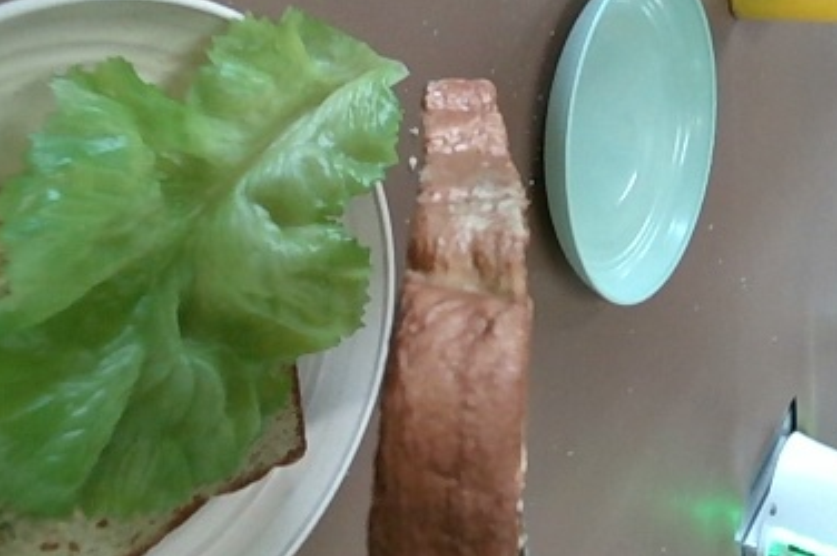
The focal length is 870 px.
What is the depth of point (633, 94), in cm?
53.9
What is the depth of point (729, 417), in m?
0.814
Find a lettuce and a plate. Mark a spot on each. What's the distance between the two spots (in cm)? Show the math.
Lettuce: pixel (183, 254), depth ≈ 23.5 cm
Plate: pixel (633, 87), depth ≈ 53.7 cm
Gap across the image ≈ 18.6 cm
Depth gap = 53.7 - 23.5 = 30.2 cm
Straight-line distance = √(gap across the image² + depth gap²) = √(18.6² + 30.2²) = 35.5 cm
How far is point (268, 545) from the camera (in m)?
0.305
